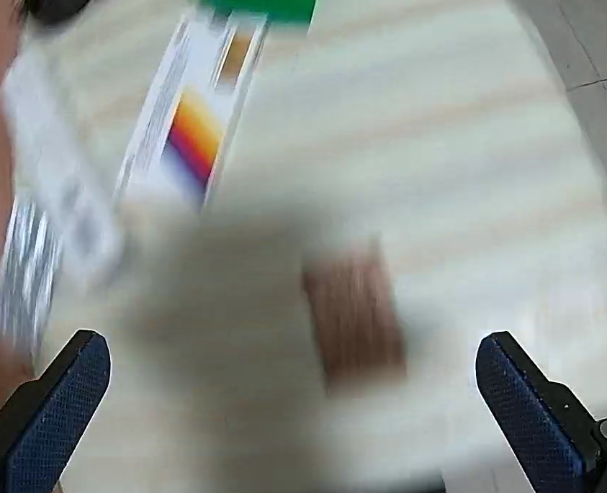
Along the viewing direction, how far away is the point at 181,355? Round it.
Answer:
The depth is 27 cm.
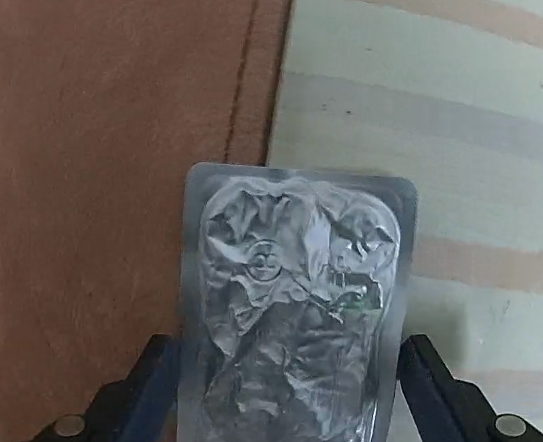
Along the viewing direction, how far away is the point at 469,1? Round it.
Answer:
The depth is 11 cm.
